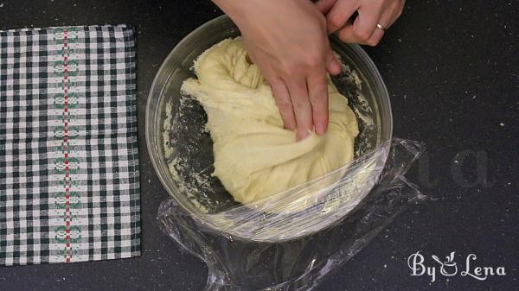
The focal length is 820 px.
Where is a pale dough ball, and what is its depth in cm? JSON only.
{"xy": [261, 129], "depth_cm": 93.1}
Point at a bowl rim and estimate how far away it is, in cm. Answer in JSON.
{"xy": [155, 114], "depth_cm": 98.7}
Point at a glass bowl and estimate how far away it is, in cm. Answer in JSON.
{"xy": [197, 152], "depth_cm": 99.8}
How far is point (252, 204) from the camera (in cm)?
93.7
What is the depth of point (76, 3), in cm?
100.7
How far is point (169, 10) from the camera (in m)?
1.008
